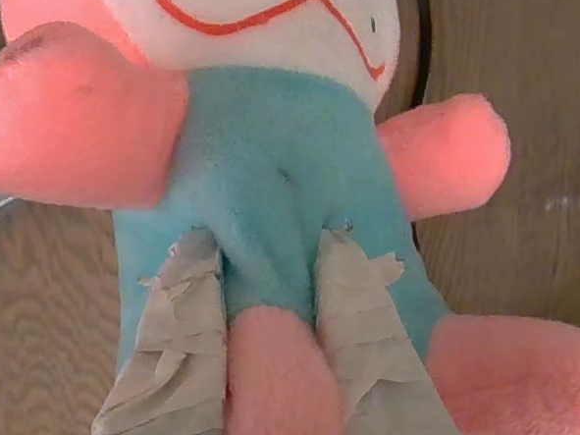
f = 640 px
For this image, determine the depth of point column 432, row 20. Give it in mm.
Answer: 563 mm
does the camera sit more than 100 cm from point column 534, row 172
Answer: No
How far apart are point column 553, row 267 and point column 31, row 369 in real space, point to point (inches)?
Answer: 18.5 in
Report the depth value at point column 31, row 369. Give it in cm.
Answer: 54.6 cm
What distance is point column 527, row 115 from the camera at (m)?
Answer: 0.577 m
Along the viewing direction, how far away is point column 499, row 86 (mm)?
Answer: 573 mm
